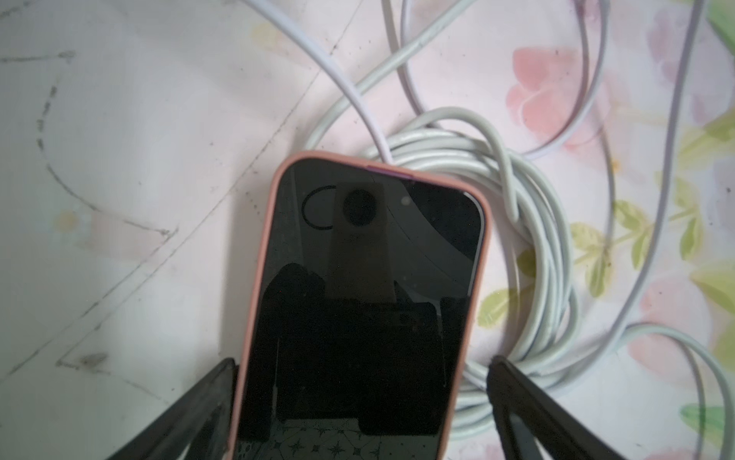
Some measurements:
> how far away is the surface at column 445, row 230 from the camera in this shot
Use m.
0.09 metres
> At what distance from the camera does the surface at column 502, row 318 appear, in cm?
13 centimetres
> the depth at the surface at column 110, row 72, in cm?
10 centimetres
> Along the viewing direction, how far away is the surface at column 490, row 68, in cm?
13 centimetres
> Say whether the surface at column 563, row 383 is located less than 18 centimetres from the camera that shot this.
yes
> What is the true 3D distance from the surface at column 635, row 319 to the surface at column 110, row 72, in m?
0.27 metres
